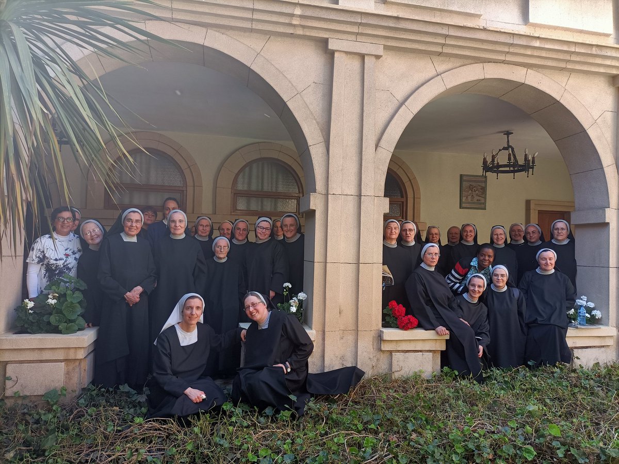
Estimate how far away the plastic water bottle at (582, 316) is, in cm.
562.5
